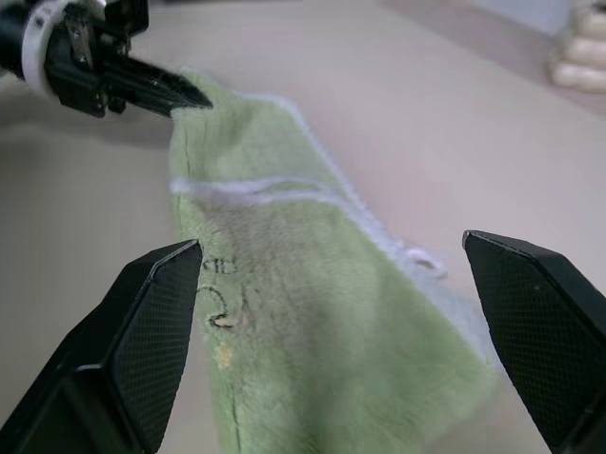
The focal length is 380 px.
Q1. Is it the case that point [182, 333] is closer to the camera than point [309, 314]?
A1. Yes.

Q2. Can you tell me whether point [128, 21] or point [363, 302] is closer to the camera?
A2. Point [363, 302], I think.

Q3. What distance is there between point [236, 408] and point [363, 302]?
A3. 77 millimetres or so.

